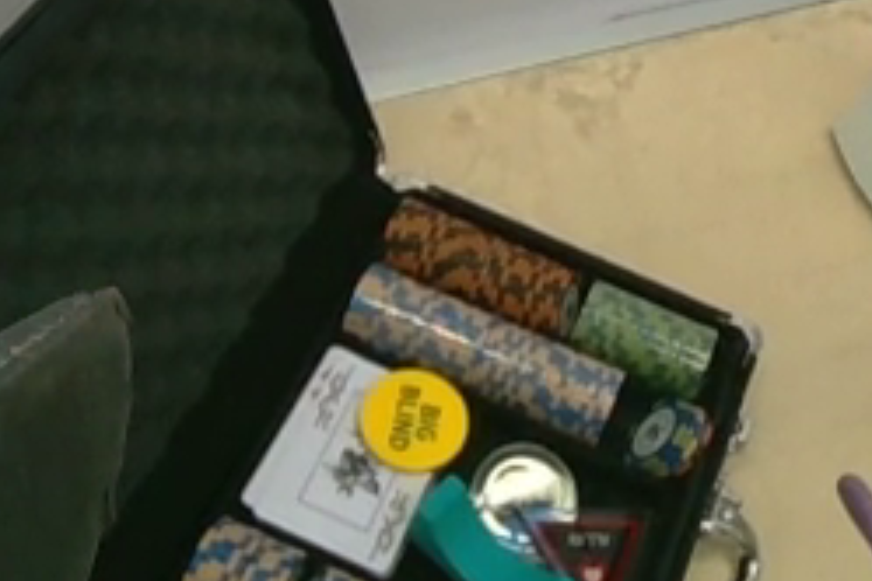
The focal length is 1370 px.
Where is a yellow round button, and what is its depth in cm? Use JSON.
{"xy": [414, 418], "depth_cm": 62.5}
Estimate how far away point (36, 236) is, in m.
0.49
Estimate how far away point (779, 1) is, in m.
0.92
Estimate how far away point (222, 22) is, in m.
0.58
